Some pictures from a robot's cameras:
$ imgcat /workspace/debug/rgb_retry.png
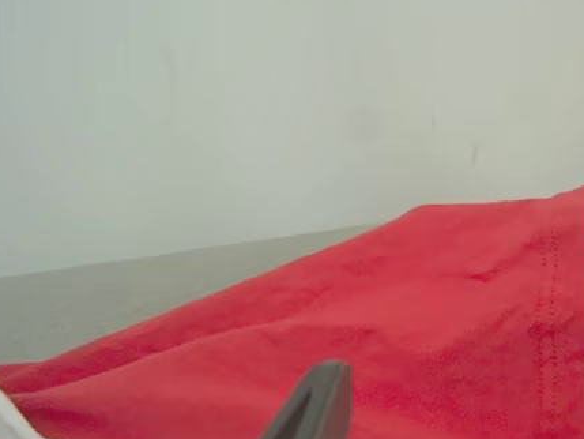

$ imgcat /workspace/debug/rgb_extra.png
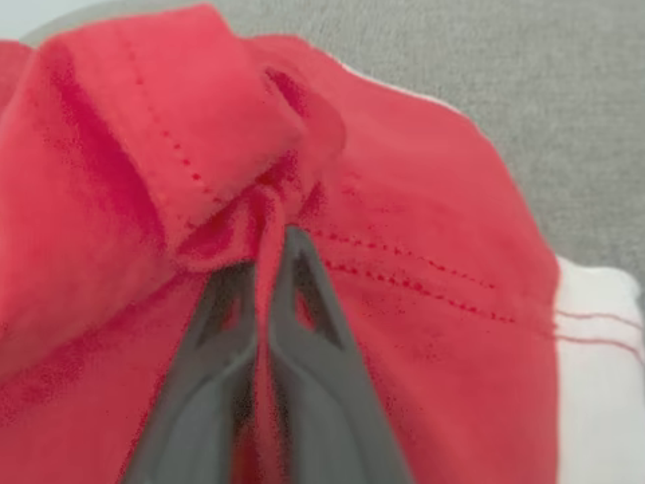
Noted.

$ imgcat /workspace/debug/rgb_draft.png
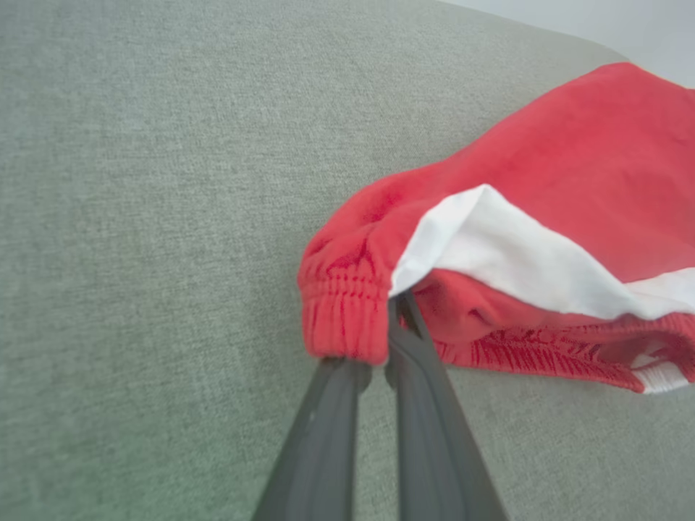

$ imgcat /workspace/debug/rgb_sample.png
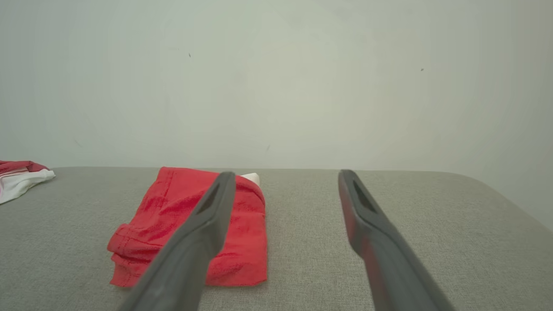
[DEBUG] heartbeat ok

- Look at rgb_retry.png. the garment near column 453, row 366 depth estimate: 224 mm
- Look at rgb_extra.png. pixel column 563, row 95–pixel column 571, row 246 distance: 66 mm
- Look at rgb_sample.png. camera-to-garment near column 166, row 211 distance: 302 mm
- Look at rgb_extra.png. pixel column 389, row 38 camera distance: 262 mm
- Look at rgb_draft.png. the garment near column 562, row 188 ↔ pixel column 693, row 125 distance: 141 mm
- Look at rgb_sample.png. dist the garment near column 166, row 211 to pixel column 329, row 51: 519 mm
